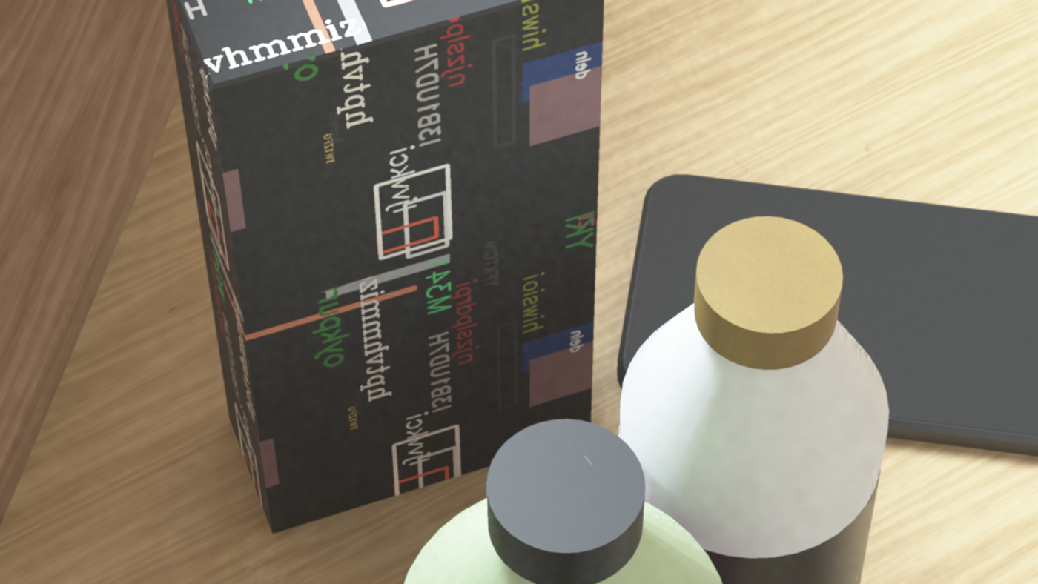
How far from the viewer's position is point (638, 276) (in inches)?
30.28

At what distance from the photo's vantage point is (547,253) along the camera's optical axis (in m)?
0.677

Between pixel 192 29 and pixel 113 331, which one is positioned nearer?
pixel 192 29

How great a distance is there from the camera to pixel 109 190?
30.62 inches

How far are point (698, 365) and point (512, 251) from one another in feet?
0.292

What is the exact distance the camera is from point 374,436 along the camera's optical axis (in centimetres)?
71.1

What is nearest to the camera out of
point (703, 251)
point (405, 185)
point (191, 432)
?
point (703, 251)

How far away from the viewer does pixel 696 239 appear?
777 mm

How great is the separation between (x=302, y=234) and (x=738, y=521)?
11.8 centimetres

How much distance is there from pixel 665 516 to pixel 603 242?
20.9 centimetres

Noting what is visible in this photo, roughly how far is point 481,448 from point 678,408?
0.459ft

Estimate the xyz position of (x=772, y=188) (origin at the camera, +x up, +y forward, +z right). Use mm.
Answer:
(29, 787, 70)

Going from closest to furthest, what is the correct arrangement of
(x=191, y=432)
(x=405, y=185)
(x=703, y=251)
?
(x=703, y=251)
(x=405, y=185)
(x=191, y=432)

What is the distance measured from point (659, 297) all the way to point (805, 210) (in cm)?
5.1

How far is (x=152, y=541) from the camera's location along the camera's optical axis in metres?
0.729

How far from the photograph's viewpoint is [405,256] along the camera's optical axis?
658 mm

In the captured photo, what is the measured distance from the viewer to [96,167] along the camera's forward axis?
2.567 feet

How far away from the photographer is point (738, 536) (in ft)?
2.000

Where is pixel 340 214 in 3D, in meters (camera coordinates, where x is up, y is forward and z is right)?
(0.017, 0.637, -0.040)

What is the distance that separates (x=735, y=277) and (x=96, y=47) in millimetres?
289

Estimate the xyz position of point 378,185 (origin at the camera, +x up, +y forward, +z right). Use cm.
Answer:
(2.4, 63.4, -3.1)

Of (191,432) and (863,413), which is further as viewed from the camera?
(191,432)

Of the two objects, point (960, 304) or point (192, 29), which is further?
point (960, 304)
